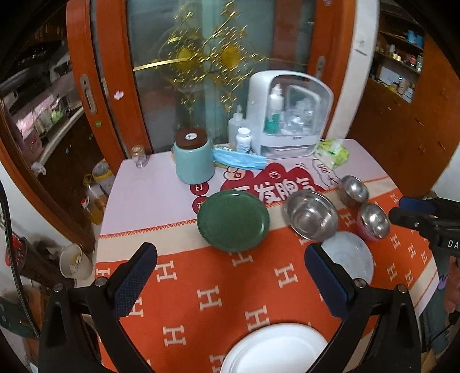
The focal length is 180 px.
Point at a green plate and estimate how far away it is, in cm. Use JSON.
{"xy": [233, 220], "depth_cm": 43.6}
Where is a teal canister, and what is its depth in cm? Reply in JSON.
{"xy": [192, 145], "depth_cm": 42.7}
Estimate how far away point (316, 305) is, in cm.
30.0
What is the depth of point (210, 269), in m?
0.36
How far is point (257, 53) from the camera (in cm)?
43.6
